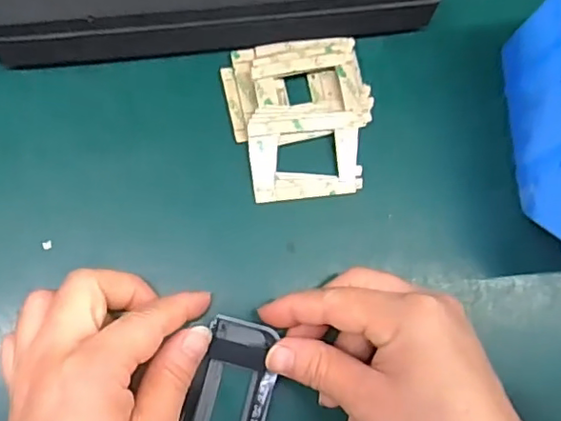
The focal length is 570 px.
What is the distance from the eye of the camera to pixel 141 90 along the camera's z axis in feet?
0.99

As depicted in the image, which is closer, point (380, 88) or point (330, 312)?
point (330, 312)

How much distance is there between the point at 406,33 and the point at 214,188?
0.14m

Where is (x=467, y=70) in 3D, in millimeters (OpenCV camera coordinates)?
(101, -74, 329)

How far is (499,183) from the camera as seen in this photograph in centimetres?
31.7

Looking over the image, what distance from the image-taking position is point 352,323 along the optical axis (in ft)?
0.79

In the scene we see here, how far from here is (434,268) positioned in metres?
0.30

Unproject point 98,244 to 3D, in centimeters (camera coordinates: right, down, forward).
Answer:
(-9.0, 1.7, 27.9)

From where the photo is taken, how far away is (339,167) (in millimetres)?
301

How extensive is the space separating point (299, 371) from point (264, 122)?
12.5cm

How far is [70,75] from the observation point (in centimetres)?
29.9

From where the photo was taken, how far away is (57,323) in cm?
22.8

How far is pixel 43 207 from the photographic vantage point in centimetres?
28.2

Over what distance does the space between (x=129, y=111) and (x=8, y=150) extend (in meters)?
0.06

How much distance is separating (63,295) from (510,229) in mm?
230

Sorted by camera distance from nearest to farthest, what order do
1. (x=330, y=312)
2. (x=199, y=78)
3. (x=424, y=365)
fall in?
(x=424, y=365) < (x=330, y=312) < (x=199, y=78)

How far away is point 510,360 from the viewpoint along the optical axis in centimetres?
29.8

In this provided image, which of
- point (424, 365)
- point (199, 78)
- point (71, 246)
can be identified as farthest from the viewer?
point (199, 78)

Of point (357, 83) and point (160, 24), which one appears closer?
point (160, 24)

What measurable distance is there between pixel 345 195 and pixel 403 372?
10.5 centimetres

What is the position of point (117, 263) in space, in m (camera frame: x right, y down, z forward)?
(-0.081, 0.027, 0.279)

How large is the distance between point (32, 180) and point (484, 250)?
23.6 cm
